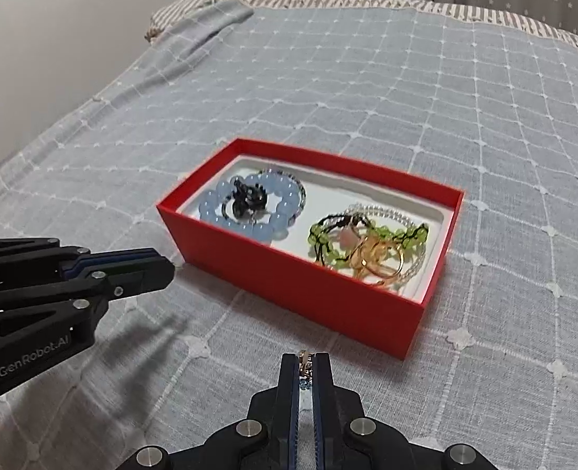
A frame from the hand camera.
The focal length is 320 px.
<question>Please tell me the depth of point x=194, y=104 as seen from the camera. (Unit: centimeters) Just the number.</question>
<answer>52</answer>
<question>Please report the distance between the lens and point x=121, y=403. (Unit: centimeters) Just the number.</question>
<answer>16</answer>
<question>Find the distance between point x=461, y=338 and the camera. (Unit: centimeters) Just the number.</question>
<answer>16</answer>
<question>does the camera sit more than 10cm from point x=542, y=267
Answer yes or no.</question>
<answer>yes</answer>
